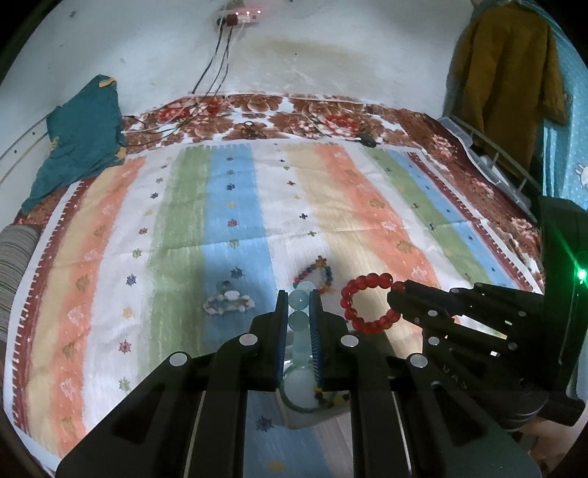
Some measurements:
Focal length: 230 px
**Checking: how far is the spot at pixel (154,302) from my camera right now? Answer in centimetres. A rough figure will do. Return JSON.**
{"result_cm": 29}

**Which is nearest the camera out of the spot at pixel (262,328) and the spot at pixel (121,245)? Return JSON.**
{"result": "spot at pixel (262,328)"}

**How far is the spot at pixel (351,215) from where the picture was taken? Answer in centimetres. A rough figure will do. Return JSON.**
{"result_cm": 47}

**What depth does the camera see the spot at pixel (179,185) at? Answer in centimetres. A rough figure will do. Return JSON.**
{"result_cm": 47}

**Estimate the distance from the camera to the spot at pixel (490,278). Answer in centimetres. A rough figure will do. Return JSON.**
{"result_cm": 40}

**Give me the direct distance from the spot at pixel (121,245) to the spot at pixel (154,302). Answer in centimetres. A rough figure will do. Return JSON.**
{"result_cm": 16}

